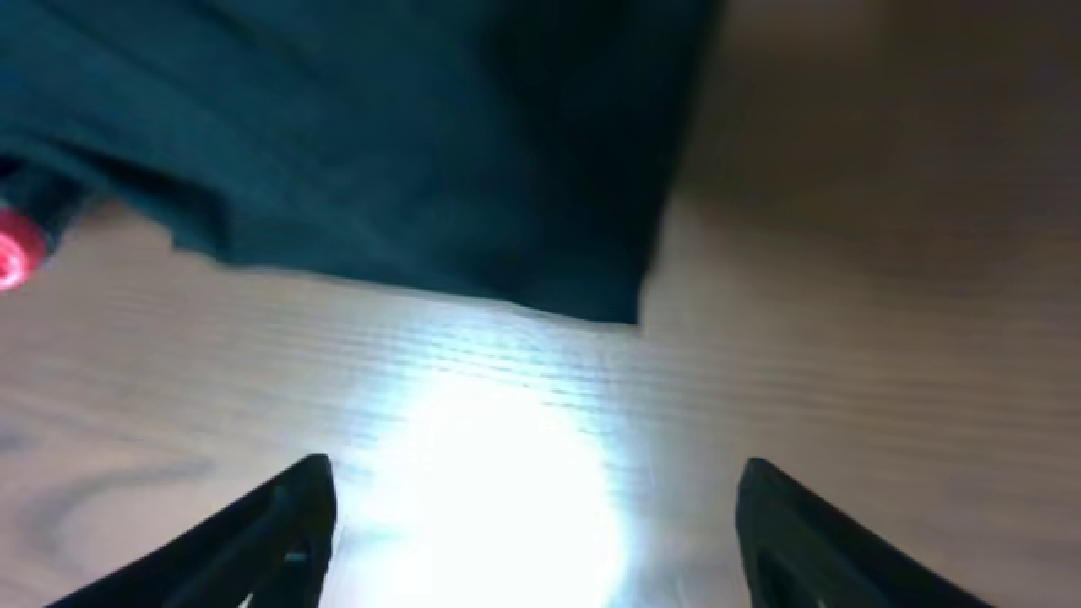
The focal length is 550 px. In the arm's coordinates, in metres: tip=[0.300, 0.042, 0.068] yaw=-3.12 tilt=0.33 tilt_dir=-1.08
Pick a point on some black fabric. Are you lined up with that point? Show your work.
Black fabric: at (423, 144)
Spot straight below the gripper: (575, 376)
Error right in the image ≈ -0.047 m
Error up in the image ≈ 0.072 m
Image right, in the arm's axes = (cos(yaw), sin(yaw)) = (cos(-3.12), sin(-3.12)) = (-1.000, -0.022)
Image up, in the arm's axes = (-sin(yaw), cos(yaw)) = (0.022, -1.000)
Move = error right * image right + error up * image up = -0.047 * (-1.000, -0.022) + 0.072 * (0.022, -1.000) = (0.049, -0.071) m
New position = tip + move = (0.300, 0.042) + (0.049, -0.071) = (0.349, -0.029) m
Distance to move = sqrt(0.049^2 + (-0.071)^2) = 0.086 m
Lined up (within 0.02 m)? 0.086 >= 0.02, so no
